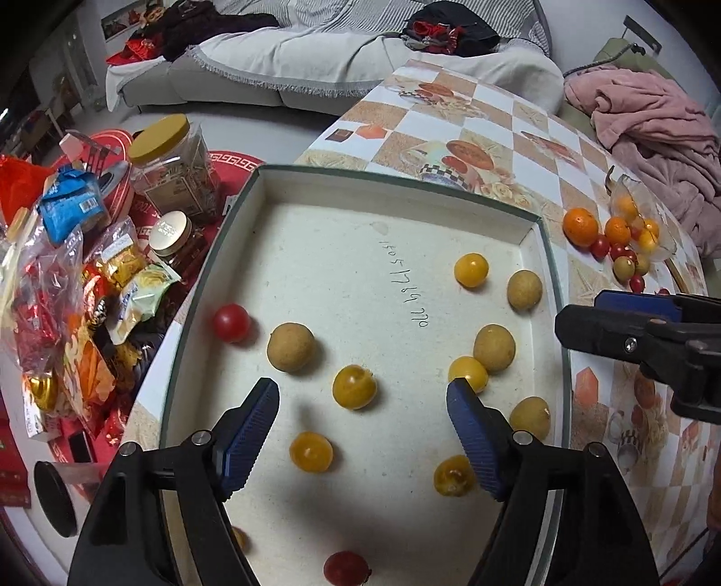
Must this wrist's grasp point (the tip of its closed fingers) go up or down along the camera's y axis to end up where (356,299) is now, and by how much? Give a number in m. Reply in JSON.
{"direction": "up", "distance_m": 0.040}

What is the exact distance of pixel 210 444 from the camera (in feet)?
0.222

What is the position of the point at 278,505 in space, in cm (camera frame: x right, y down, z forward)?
(-4.5, 10.5, 11.5)

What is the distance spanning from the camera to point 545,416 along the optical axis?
0.121 metres

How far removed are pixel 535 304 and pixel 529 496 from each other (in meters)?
0.142

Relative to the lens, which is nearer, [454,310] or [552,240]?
[454,310]

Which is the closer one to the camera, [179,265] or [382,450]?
[382,450]

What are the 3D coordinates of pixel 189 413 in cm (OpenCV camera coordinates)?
(-9.2, 5.6, 11.8)

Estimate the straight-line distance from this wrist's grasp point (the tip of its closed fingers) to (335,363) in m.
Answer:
0.023

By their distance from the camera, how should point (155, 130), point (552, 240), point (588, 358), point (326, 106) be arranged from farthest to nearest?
point (326, 106) > point (155, 130) > point (552, 240) > point (588, 358)

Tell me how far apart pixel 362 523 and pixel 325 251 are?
0.538 ft

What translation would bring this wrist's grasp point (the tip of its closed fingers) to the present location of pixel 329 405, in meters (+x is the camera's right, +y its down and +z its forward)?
(-0.017, 0.016, 0.009)

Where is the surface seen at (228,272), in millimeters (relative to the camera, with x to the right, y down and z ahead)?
(-80, -21, 151)

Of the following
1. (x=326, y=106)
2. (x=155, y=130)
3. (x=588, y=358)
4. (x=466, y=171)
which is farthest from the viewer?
(x=326, y=106)

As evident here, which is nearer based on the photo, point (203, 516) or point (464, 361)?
point (203, 516)

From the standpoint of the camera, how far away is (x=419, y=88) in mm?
301

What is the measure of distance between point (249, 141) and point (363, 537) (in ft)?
4.592

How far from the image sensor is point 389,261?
17.6 centimetres

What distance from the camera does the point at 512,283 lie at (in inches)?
6.42

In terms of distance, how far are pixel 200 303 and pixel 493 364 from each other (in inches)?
6.26

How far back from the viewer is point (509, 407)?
0.145 metres

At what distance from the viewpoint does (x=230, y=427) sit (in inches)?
3.08

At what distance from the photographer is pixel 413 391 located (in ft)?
0.476

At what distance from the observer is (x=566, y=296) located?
18.3 centimetres

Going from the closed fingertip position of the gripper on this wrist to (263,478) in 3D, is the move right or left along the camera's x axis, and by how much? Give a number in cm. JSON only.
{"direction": "left", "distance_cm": 5.3}

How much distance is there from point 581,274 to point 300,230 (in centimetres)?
24.3

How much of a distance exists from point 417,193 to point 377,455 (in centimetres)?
16.2
